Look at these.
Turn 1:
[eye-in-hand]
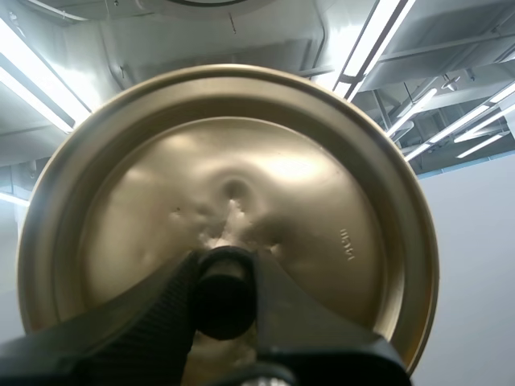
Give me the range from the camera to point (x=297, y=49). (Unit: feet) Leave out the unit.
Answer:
6.6
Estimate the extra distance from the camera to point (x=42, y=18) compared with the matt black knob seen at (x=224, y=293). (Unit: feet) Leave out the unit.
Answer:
5.4
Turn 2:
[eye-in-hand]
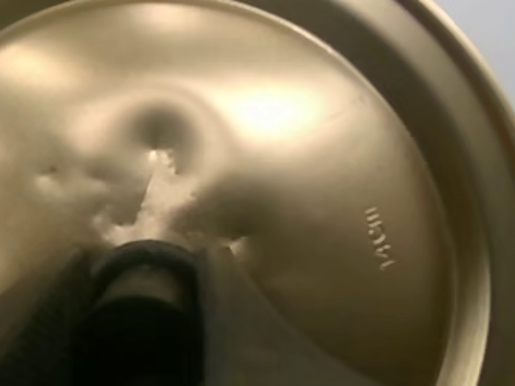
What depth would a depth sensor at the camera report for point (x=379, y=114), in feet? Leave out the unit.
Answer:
0.5
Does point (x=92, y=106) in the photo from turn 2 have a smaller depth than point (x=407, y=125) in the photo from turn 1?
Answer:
yes
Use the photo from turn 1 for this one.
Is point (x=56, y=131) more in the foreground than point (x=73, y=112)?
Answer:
no
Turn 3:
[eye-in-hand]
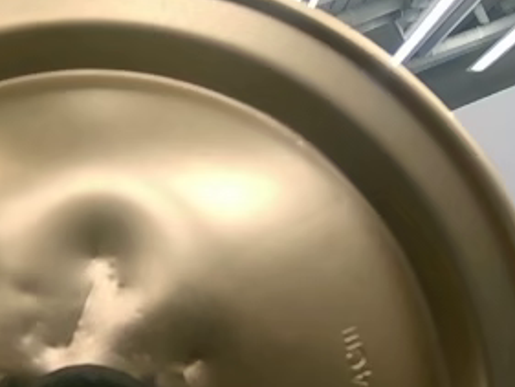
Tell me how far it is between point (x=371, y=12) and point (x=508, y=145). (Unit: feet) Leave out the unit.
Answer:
15.1
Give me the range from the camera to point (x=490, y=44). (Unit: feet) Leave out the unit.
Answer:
17.3
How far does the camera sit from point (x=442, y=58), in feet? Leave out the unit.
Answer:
17.0
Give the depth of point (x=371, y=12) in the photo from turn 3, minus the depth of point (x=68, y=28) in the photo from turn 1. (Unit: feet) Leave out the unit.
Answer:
10.6
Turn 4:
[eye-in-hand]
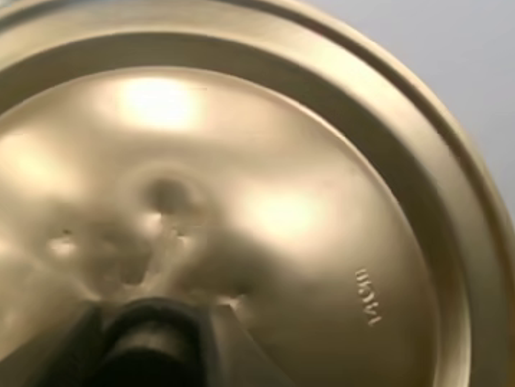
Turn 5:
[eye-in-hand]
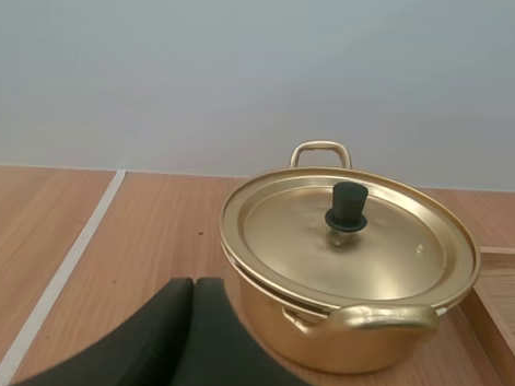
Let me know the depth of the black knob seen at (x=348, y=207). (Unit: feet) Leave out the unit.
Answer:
0.9
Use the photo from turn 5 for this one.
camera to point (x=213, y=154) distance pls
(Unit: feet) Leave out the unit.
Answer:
1.6
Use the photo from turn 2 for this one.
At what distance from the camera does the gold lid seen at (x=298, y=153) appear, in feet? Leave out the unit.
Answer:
0.5
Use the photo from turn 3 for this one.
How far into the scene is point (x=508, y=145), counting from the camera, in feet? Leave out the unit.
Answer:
2.0
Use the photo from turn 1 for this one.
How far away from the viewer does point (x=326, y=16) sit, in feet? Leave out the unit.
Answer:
6.3
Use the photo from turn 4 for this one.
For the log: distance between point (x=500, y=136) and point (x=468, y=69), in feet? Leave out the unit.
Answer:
0.2
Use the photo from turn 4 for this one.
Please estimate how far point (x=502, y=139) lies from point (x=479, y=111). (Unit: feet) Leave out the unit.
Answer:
0.1
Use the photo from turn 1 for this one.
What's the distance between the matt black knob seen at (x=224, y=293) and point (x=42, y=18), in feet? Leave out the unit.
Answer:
7.6
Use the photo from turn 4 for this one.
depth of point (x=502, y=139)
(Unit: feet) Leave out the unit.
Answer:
1.7
